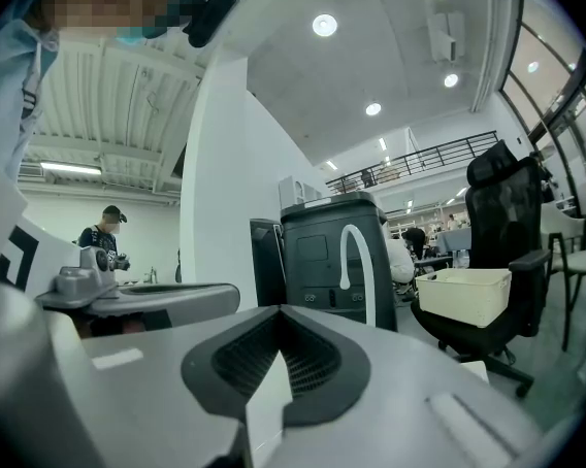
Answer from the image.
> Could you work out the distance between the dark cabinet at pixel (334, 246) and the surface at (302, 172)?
2.4 meters
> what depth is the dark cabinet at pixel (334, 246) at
0.7 meters
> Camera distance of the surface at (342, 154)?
5.6 meters
